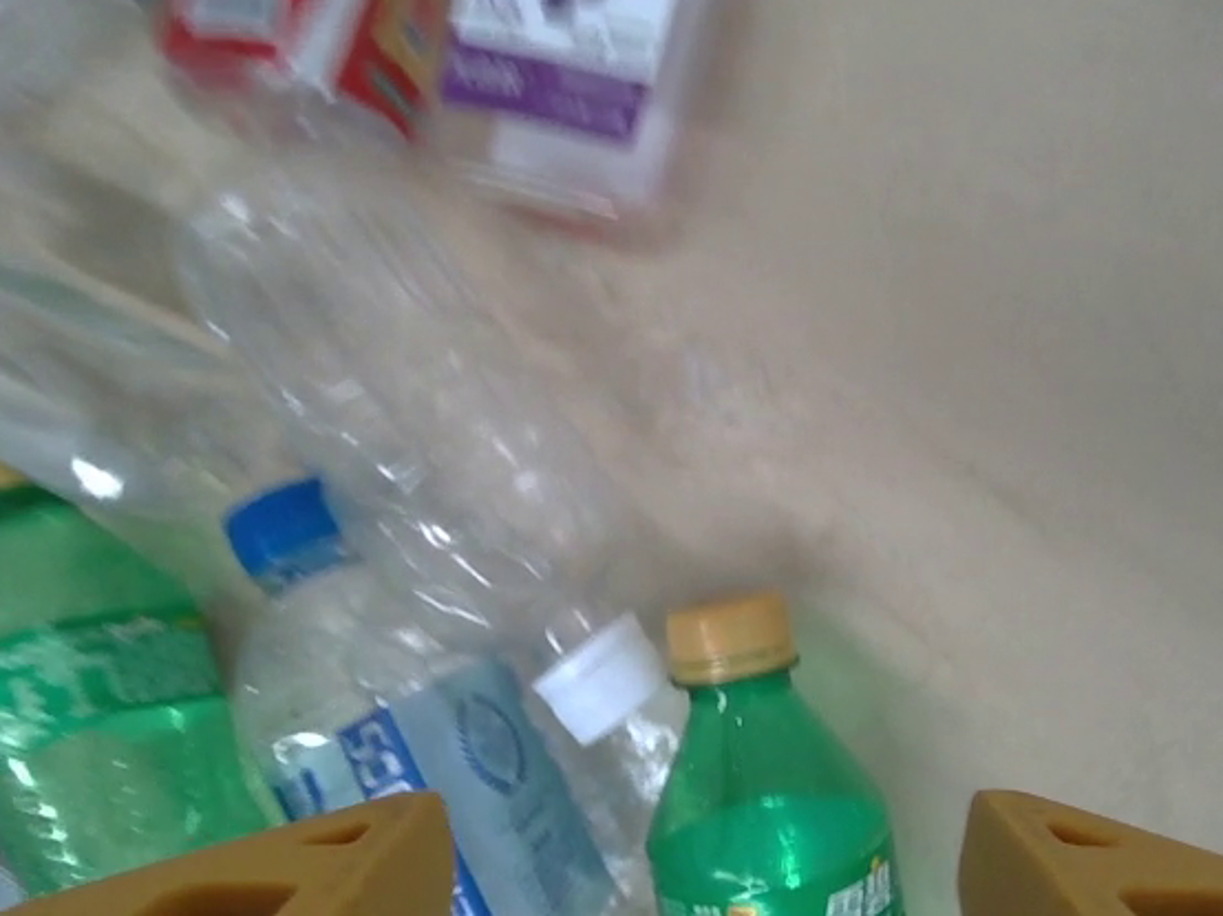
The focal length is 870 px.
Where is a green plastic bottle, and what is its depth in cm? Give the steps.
Pixel: (773, 855)
Opposite edges: (649, 856), (886, 813)
Span in pixels = √((886 - 649)² + (856 - 813)²) = 241 px
True span ≈ 5.7 cm
Distance = focal length × true span / span in pixels = 870 × 5.7 / 241 = 20.6 cm
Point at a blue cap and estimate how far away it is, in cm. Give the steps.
Pixel: (277, 533)
Opposite edges: (235, 552), (332, 516)
Span in pixels = √((332 - 235)² + (552 - 516)²) = 103 px
True span ≈ 2.6 cm
Distance = focal length × true span / span in pixels = 870 × 2.6 / 103 = 22.0 cm
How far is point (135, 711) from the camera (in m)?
0.226
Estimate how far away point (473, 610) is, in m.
0.230
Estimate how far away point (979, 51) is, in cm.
23.5
